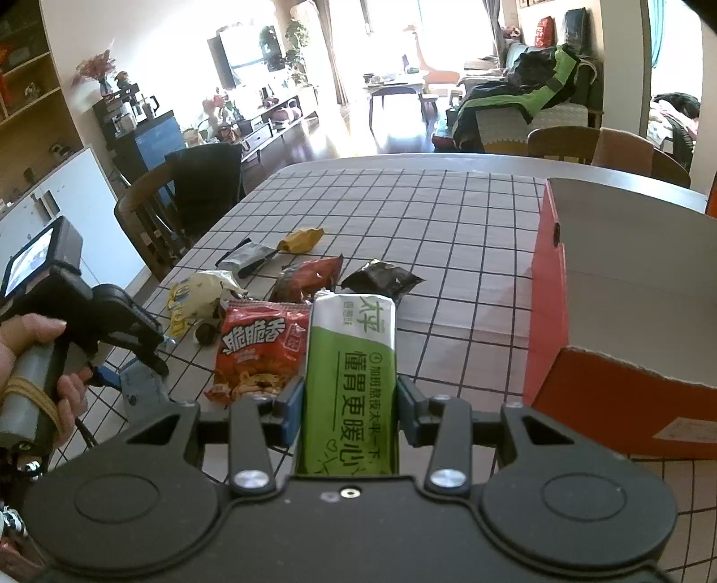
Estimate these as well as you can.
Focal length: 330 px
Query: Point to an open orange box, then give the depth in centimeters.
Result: <628, 314>, 25 cm
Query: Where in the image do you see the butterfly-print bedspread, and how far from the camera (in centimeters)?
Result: Not in the image.
